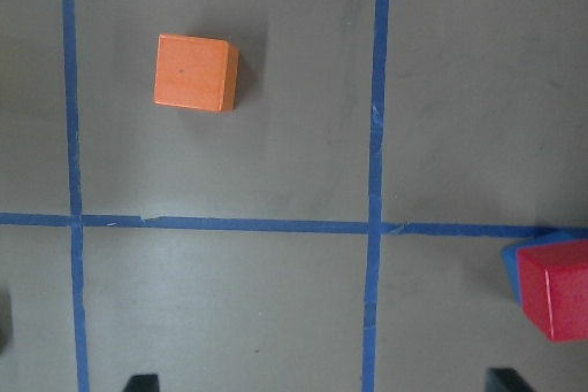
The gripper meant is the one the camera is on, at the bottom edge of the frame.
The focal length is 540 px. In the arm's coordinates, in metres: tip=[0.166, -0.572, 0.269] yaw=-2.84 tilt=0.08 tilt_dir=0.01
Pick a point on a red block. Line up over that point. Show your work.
Red block: pixel (572, 282)
Spot straight below the gripper: (322, 232)
Gap right in the image ≈ 0.153 m
Gap up in the image ≈ -0.017 m
Image right, in the arm's axes = (cos(yaw), sin(yaw)) = (cos(-2.84), sin(-2.84)) = (-0.955, -0.297)
Image up, in the arm's axes = (-sin(yaw), cos(yaw)) = (0.297, -0.955)
Move = gap right · image right + gap up · image up = 0.153 · (-0.955, -0.297) + (-0.017) · (0.297, -0.955) = (-0.151, -0.029) m
Goal = tip + move = (0.166, -0.572) + (-0.151, -0.029) = (0.015, -0.601) m
Distance to move = √((-0.151)² + (-0.029)²) = 0.154 m
Lined up before moving (within 0.02 m)? 0.154 ≥ 0.02, so no
